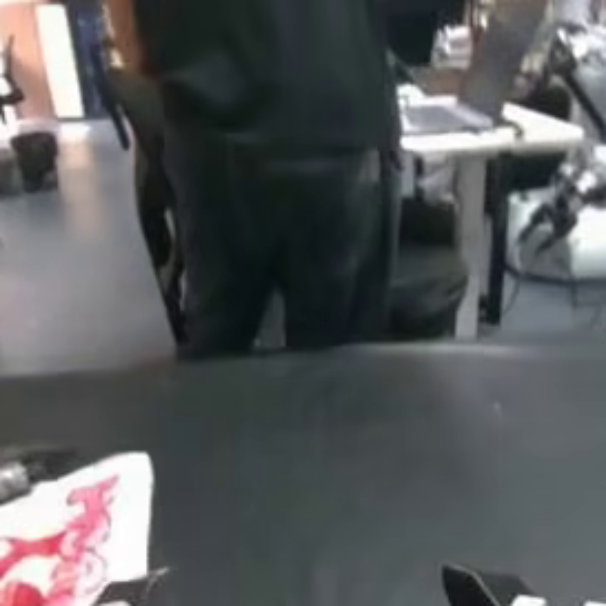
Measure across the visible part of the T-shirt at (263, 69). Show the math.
True size ≈ 33.4 cm
Endpoints: (149, 69), (387, 69)
Apparent size = 387 − 149 = 238 px
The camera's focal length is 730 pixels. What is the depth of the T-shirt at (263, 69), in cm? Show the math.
Depth = focal length × true size ÷ apparent size = 730 × 33.4 ÷ 238 = 102.4 cm
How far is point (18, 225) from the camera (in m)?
4.191
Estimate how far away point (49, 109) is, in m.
6.827
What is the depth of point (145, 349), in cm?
262.3
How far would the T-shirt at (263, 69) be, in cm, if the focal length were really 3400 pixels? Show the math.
Depth = focal length × true size ÷ apparent size = 3400 × 33.4 ÷ 238 = 477.1 cm
